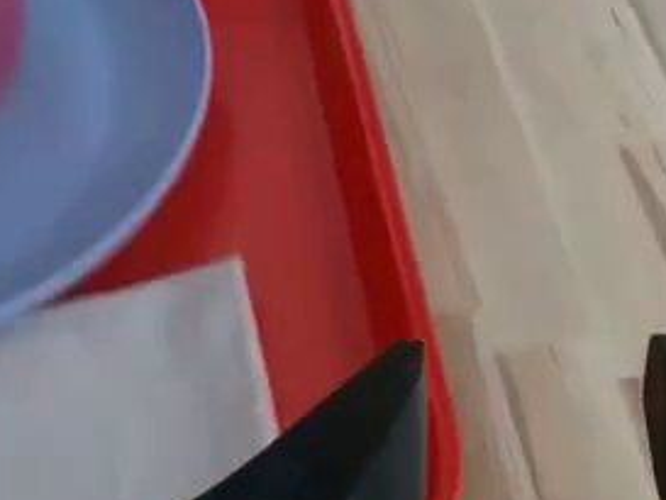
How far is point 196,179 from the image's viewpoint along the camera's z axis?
0.364 metres

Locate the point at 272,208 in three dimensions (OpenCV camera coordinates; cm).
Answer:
(-2.5, -1.8, 35.7)

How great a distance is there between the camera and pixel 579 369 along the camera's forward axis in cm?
31.6

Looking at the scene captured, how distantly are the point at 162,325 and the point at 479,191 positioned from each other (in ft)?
0.491

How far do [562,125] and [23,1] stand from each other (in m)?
0.241

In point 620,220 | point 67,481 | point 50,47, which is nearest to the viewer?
point 67,481

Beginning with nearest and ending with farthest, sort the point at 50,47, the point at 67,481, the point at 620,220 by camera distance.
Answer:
1. the point at 67,481
2. the point at 620,220
3. the point at 50,47

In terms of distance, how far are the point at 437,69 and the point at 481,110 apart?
0.034m

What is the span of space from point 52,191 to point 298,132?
0.355 ft

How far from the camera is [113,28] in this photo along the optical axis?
1.308 ft

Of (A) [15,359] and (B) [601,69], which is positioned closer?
(A) [15,359]

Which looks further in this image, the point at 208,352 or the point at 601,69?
the point at 601,69

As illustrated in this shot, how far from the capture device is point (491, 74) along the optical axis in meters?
0.396

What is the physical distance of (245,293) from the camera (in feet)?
1.052

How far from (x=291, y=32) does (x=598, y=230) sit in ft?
0.602

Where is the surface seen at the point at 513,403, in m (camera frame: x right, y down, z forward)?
(0.072, 0.061, 0.310)

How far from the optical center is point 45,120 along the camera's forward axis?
1.235 feet

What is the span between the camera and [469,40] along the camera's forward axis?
40.9 centimetres

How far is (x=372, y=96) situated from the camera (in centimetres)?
36.5

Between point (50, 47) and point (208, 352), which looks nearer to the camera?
point (208, 352)

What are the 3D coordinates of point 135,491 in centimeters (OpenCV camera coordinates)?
(-6.7, 8.4, 28.9)

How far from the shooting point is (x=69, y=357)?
1.026ft

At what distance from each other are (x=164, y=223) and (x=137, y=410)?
0.283ft
